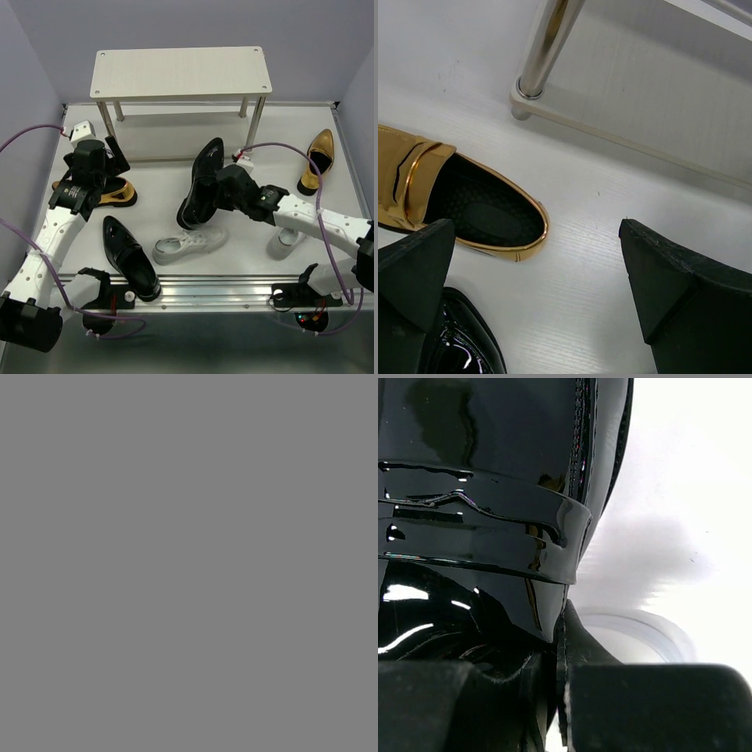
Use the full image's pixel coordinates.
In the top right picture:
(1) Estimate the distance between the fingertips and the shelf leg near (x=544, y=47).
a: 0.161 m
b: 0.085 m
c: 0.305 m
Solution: a: 0.161 m
